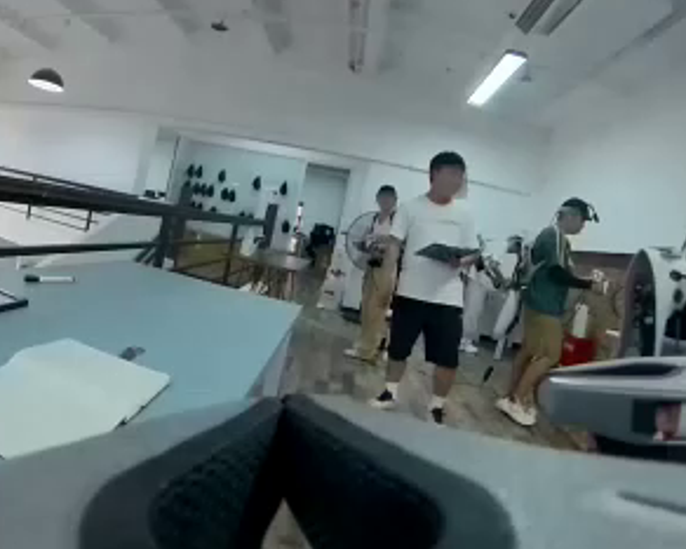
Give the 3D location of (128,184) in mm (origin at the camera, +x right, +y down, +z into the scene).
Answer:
(-3150, -1287, 4491)

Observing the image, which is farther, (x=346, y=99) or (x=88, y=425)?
(x=346, y=99)

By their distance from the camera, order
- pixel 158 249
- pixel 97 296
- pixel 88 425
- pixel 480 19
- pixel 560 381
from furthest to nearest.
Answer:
pixel 480 19
pixel 158 249
pixel 97 296
pixel 88 425
pixel 560 381

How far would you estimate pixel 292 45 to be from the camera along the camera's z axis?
4.342m

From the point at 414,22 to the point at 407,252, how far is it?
9.360 ft

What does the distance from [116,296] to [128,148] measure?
478.0cm

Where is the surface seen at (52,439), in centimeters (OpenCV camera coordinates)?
(-30.7, 19.6, 30.1)

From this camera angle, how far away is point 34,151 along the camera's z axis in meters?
4.081

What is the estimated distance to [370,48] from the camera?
3788mm

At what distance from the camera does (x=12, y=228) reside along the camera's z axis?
4036 mm

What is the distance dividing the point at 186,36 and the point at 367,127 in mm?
2972

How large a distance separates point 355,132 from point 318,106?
0.650 metres

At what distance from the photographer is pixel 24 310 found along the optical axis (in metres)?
0.565

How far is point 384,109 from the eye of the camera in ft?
15.101

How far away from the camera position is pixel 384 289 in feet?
10.364

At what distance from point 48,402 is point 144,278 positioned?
0.872 m

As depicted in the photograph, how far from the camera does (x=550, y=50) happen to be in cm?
315.3

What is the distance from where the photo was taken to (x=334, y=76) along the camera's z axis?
4506 mm

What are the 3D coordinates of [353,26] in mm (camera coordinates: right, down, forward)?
(193, -2677, 3316)

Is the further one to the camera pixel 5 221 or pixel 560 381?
pixel 5 221

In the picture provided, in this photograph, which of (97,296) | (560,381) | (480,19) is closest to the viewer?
(560,381)

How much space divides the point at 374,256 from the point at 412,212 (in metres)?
1.049

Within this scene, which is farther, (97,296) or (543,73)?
(543,73)
